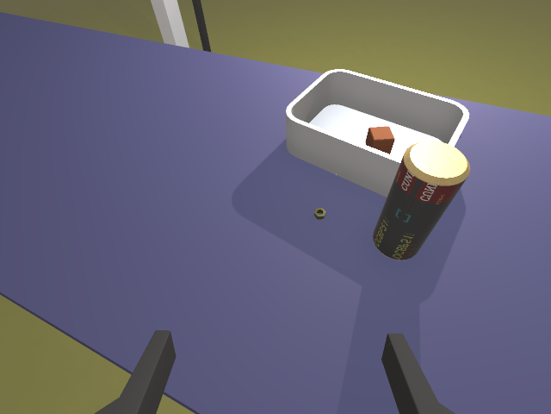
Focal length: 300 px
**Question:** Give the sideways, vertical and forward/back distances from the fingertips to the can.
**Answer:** right 12.0 centimetres; up 0.5 centimetres; forward 14.6 centimetres

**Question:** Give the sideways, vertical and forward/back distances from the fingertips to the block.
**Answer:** right 14.2 centimetres; up 1.0 centimetres; forward 33.2 centimetres

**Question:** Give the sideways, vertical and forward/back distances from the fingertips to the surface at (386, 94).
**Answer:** right 16.4 centimetres; up 6.2 centimetres; forward 40.5 centimetres

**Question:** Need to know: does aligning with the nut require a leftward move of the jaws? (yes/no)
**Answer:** no

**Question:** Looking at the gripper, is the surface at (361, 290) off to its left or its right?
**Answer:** right

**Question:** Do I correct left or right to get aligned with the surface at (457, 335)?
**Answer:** right

